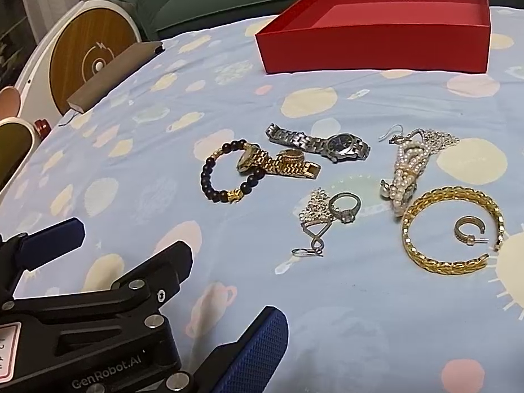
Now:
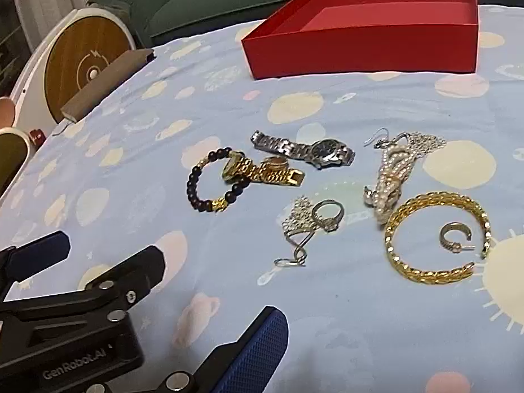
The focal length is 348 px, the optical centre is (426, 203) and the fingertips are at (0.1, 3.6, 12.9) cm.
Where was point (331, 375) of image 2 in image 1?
[347, 363]
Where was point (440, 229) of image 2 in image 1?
[454, 222]
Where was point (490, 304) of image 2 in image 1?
[503, 294]
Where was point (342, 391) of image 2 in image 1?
[358, 378]
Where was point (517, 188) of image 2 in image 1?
out of view
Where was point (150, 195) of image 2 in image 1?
[161, 186]
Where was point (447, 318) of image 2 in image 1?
[461, 307]
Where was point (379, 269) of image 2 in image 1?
[396, 260]
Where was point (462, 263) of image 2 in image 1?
[477, 255]
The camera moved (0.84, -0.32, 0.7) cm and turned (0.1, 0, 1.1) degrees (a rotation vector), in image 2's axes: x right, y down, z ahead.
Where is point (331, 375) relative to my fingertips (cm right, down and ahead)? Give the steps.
Match in image 1: (347, 363)
Lens distortion: too large to triangulate
Depth ≈ 14.1 cm
Right of the camera ≈ -4.3 cm
Down from the camera ≈ 7.9 cm
From the fingertips = (right, down, depth) − fingertips = (-4.3, 7.9, 14.1) − (0.1, 3.6, 12.9) = (-4.4, 4.3, 1.2) cm
Between the fingers? no
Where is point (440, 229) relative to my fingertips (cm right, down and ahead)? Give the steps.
Match in image 1: (454, 222)
Lens distortion: small
Without the rotation = (454, 222) rotated by (-0.1, 0, -1.1) degrees = (454, 222)
Parallax in x = 454 − 440 = 14 px
Pixels from centre = 454 − 426 = 28 px
Depth = (focal length × move right − pixels from centre × move ahead) ÷ parallax = (348 × 0.84 − 28 × 0.7) ÷ 14 = (292.32 − 19.6) ÷ 14 = 272.72 ÷ 14 = 19.5 cm
Right of the camera = (x − centre x) × depth ÷ focal length = (440 − 426) × 19.5 ÷ 348 = 0.8 cm
Down from the camera = (y − centre y) × depth ÷ focal length = (229 − 203) × 19.5 ÷ 348 = 1.5 cm
From the fingertips = (right, down, depth) − fingertips = (0.8, 1.5, 19.5) − (0.1, 3.6, 12.9) = (0.7, -2.1, 6.6) cm
Between the fingers? no
